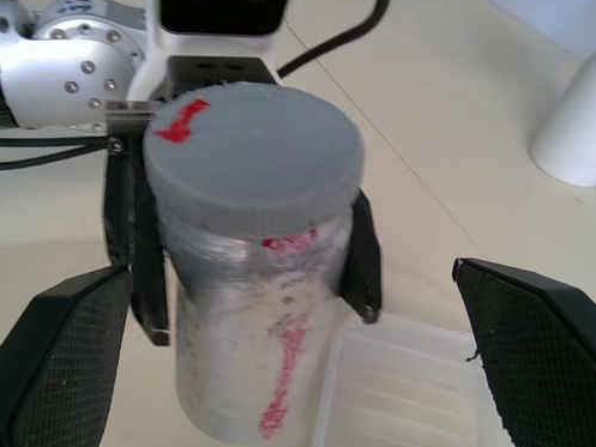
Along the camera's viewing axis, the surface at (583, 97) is 0.450 meters out.
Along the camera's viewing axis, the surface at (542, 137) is 0.492 meters out.
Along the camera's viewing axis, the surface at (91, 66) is 0.195 meters out.
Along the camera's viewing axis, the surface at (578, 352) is 0.069 meters out.
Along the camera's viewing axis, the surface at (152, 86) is 0.164 meters out.
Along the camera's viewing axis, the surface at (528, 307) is 0.081 meters out.
